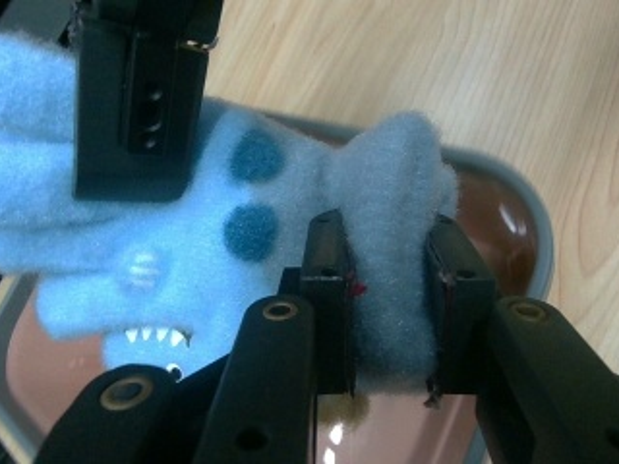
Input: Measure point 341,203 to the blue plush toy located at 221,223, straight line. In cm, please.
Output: distance from point 341,203 to the blue plush toy located at 221,223 is roughly 3.7 cm
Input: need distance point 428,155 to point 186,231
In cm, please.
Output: In the real scene, point 428,155 and point 186,231 are separated by 6.7 cm, point to point.
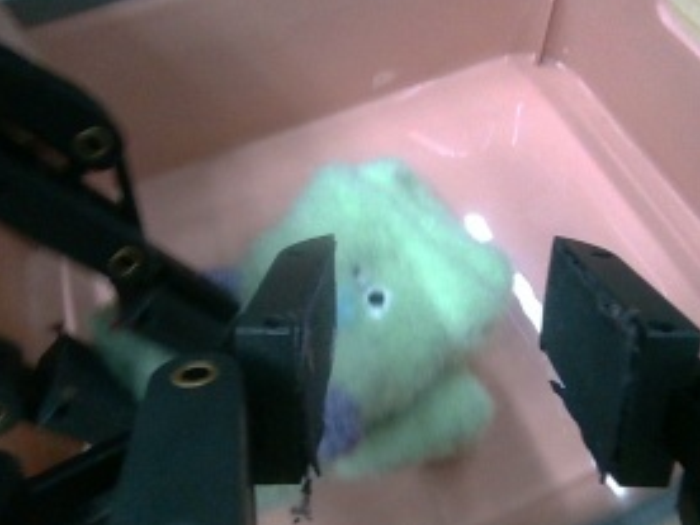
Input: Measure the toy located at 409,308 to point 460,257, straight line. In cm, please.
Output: distance from the toy located at 409,308 to point 460,257 is roughly 2.1 cm
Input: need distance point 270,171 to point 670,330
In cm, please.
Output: In the real scene, point 270,171 and point 670,330 are separated by 18.8 cm, point to point.
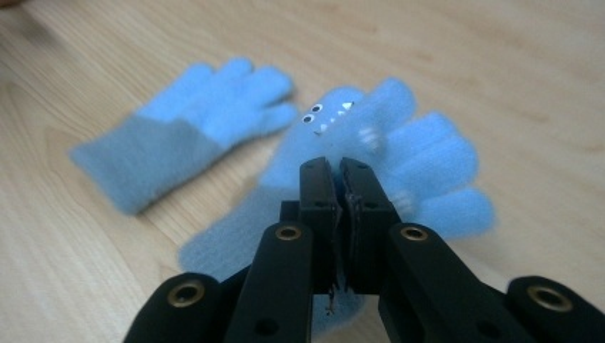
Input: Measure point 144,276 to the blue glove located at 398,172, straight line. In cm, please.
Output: distance from point 144,276 to the blue glove located at 398,172 is roughly 13.2 cm
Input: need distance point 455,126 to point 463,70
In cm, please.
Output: In the real scene, point 455,126 and point 463,70 are separated by 5.3 cm, point to point.
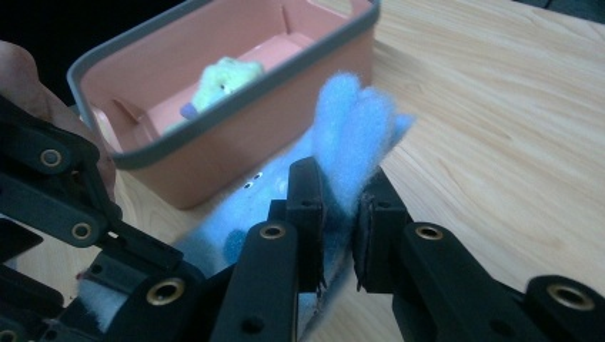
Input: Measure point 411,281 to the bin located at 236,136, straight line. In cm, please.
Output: distance from point 411,281 to the bin located at 236,136 is roughly 21.0 cm
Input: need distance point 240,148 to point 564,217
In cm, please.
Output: In the real scene, point 240,148 and point 564,217 are separated by 24.7 cm, point to point.
